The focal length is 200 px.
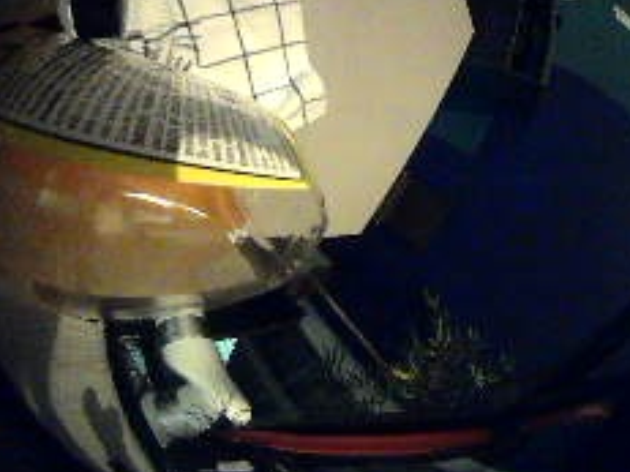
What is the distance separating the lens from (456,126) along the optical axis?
1.084m

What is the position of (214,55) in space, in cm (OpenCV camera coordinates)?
(-12.3, -19.6, 15.9)

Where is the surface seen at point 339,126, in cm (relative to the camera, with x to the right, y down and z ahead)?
(4.5, -20.0, 34.0)

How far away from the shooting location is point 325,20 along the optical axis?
187mm

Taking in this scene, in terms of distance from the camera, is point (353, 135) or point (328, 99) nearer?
point (328, 99)

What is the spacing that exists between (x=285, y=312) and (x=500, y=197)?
3086 mm

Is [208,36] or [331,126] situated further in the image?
[331,126]

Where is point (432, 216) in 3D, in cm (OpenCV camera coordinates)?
(89.6, -10.7, 143.4)

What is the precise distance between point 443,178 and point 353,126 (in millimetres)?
1225

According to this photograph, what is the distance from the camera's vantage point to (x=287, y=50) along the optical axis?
19.4cm

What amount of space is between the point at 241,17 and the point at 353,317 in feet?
8.100

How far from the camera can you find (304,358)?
2.761m

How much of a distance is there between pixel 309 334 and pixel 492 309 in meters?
2.286

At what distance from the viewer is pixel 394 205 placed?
5.409 ft

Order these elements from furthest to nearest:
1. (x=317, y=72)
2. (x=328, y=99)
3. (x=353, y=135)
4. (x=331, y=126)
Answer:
1. (x=353, y=135)
2. (x=331, y=126)
3. (x=328, y=99)
4. (x=317, y=72)

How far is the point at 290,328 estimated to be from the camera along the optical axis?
3.027 m

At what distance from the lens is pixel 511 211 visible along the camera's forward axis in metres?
0.931

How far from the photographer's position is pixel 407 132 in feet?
1.532

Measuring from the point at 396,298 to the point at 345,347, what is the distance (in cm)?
104.1

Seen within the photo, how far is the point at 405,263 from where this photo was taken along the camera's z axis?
5.590 ft

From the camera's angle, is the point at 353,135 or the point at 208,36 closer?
the point at 208,36

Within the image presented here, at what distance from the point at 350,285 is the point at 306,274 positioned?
0.630 meters

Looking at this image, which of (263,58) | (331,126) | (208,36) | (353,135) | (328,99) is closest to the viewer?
(208,36)
